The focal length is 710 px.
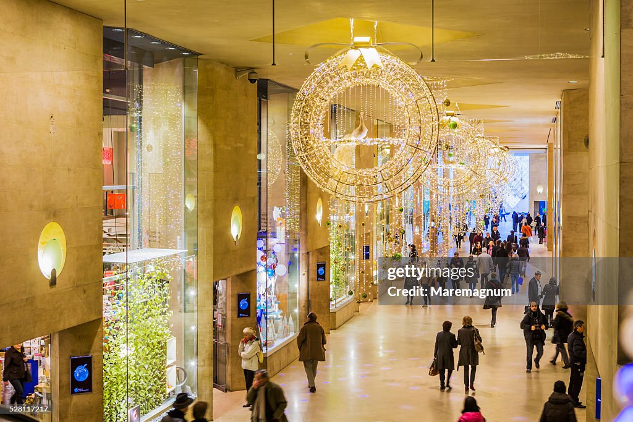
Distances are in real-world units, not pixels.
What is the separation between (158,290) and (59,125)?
3005 mm

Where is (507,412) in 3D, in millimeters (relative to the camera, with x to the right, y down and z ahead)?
(2590, 2736, 9617)

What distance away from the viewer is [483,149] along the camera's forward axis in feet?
45.2

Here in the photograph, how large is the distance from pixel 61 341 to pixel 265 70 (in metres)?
5.44

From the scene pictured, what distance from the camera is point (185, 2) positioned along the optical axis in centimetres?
685

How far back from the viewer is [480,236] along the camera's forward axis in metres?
26.3

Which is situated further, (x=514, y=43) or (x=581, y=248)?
(x=581, y=248)

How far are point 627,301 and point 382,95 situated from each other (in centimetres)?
1024

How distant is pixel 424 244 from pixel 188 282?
18.7m

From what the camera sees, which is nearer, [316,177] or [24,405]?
[316,177]

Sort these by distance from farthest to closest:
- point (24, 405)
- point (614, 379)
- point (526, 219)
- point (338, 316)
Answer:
point (526, 219), point (338, 316), point (24, 405), point (614, 379)

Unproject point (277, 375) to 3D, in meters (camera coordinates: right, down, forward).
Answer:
(-0.65, 2.77, 11.91)

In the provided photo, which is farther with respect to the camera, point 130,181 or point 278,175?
point 278,175

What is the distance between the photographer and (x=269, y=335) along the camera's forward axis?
12078mm

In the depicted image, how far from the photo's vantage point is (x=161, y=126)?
30.3 feet

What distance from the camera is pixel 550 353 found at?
1299cm

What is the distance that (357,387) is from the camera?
10.9 meters

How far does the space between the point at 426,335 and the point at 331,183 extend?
926 centimetres

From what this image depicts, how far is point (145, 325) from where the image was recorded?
8.76 m

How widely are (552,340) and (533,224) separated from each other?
37.1 meters

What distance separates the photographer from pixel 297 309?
1370 centimetres

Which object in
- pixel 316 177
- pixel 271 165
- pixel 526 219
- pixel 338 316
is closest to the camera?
pixel 316 177

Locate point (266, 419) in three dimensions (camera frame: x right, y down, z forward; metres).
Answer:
(-0.50, 2.09, 7.11)
